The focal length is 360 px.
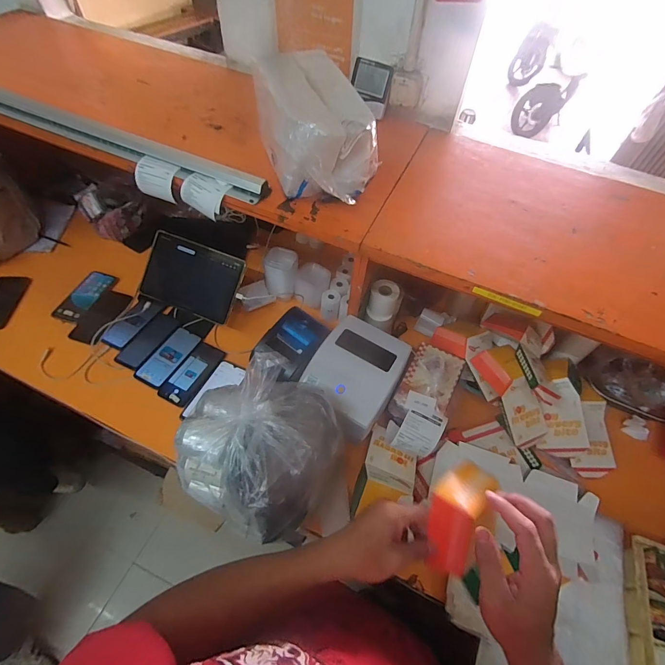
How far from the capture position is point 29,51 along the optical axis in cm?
110.4

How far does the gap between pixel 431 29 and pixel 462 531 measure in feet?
2.917

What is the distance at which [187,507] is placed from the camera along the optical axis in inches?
55.49

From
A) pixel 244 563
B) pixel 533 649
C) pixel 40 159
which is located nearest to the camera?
pixel 533 649

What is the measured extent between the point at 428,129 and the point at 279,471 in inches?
31.01

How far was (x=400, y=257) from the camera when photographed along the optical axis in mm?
591

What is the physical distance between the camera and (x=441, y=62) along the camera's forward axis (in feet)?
2.435

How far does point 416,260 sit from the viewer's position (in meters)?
0.584

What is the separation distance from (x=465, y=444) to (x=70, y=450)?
5.521ft

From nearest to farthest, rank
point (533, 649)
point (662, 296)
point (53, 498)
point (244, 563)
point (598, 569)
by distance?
point (533, 649) → point (244, 563) → point (662, 296) → point (598, 569) → point (53, 498)

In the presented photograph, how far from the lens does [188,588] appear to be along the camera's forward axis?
42.3 cm

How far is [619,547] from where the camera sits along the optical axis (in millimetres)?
687

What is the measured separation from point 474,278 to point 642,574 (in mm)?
617

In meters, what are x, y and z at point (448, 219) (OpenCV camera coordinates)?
(0.214, -0.207, 0.647)

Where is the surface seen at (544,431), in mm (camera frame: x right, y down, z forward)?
(489, 228, 795)

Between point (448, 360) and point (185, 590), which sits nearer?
point (185, 590)

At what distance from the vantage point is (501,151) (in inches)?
30.61

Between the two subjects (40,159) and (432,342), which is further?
(40,159)

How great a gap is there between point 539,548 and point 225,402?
0.488m

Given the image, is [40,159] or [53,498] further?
[53,498]

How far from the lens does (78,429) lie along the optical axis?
5.328 feet

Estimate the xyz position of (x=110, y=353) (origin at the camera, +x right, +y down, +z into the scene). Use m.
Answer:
(-0.547, 0.051, 0.902)

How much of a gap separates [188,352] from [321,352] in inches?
14.62
